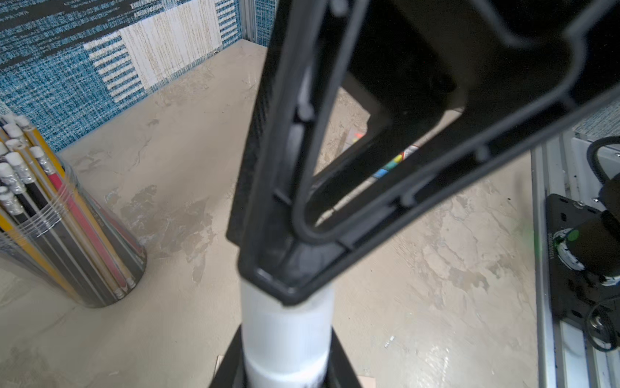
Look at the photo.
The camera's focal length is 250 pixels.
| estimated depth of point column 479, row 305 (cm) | 32 |
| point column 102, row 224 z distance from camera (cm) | 22 |
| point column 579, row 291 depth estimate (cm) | 33 |
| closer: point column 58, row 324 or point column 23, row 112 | point column 58, row 324 |
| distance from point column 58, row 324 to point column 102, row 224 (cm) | 13 |
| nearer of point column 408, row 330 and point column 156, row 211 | point column 408, row 330 |
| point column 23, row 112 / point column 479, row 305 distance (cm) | 70 |
